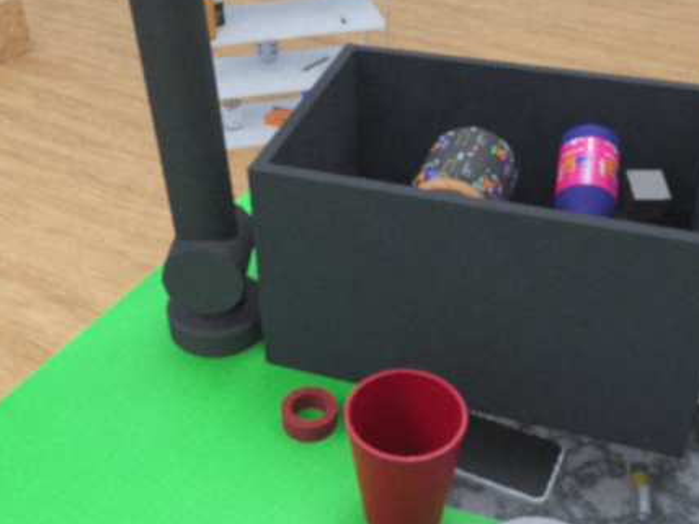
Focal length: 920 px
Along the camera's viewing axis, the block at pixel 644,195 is 82.3 centimetres out.
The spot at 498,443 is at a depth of 79.4 centimetres.
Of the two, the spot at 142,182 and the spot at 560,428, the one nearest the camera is the spot at 560,428.
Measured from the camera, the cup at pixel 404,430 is 74.4 centimetres away.
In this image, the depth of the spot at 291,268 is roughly 80.3 centimetres.
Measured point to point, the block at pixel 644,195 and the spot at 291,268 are 32.1 centimetres apart.
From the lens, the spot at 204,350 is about 88.3 centimetres away.
